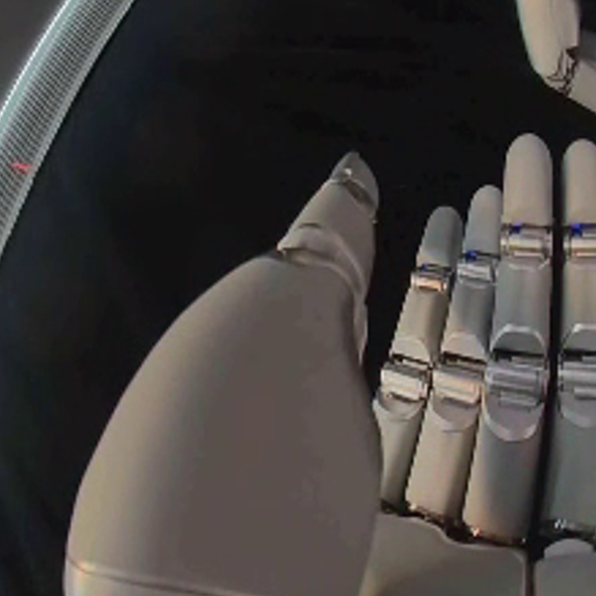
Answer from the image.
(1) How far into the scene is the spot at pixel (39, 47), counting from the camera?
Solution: 92.3 cm.
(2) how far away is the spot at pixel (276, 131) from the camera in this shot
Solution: 74.3 cm.
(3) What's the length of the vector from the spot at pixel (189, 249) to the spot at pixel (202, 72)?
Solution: 40.7 cm.
